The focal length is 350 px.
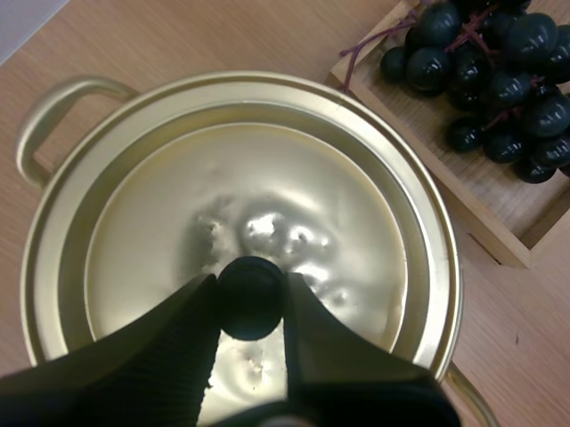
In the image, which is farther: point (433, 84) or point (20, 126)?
point (20, 126)

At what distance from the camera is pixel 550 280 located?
0.221 metres

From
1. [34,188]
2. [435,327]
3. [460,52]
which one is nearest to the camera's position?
[435,327]

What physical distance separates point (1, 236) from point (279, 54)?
0.200 meters

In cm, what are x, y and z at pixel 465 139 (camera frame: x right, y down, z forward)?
(9.7, -4.1, 19.3)

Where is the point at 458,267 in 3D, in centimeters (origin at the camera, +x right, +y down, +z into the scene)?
(6.9, 2.3, 14.3)

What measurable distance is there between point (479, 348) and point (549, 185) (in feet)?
0.365

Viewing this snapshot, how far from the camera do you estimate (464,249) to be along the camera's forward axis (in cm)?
21.9

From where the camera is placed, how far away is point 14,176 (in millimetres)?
205

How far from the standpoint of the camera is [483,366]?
0.217m

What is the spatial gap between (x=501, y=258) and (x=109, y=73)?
0.266 metres

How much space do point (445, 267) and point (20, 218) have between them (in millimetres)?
235

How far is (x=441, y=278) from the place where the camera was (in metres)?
0.144

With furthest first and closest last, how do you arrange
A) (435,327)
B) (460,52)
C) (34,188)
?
(34,188), (460,52), (435,327)

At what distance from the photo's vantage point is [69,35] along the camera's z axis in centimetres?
20.9

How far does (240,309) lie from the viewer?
0.124m

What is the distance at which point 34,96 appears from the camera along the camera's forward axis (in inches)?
8.17

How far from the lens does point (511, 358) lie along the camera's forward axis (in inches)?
8.59

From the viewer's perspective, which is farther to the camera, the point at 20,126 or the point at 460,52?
the point at 20,126

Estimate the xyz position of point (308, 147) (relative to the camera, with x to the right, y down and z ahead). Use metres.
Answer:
(0.007, -0.028, 0.147)

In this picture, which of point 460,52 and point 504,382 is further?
point 504,382

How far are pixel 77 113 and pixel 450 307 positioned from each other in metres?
0.230

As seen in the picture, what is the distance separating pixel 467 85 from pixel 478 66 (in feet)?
0.033
